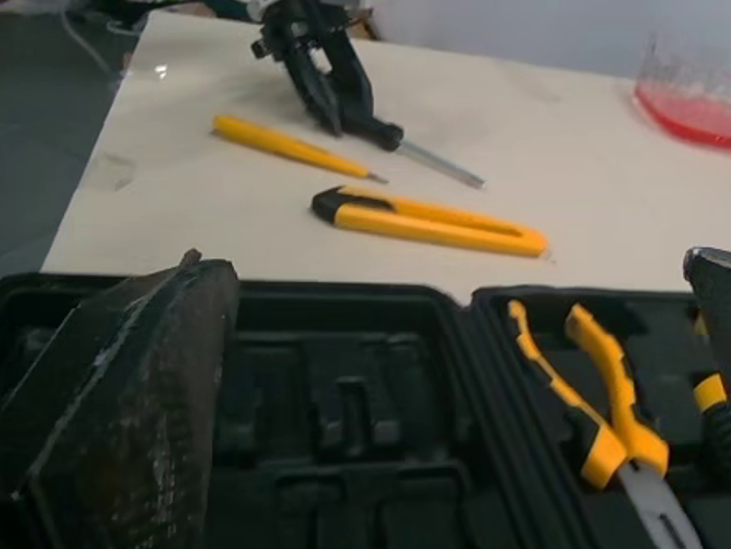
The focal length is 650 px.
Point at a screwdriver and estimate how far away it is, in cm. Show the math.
Pixel: (246, 132)
Opposite edges: (213, 122), (377, 175)
Size in pixels = √((377 - 213)² + (175 - 122)²) = 172 px
Physical size ≈ 11.7 cm
Depth = focal length × physical size / size in pixels = 650 × 11.7 / 172 = 44.2 cm
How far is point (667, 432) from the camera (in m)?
0.257
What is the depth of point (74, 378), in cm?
6.1
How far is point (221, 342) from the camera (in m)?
0.091
